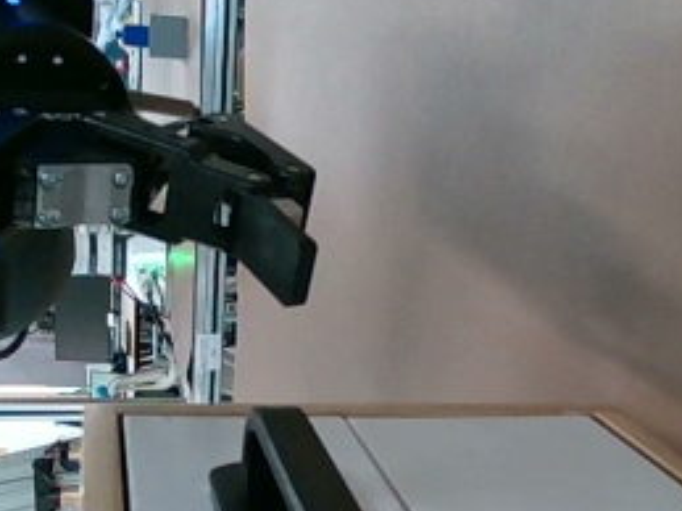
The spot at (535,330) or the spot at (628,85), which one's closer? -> the spot at (628,85)
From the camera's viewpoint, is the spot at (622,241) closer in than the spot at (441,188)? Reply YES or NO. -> YES
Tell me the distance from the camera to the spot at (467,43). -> 58.4cm
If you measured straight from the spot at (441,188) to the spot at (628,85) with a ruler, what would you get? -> 22.2cm
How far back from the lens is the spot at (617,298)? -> 40.5cm
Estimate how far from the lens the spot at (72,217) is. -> 36.0cm
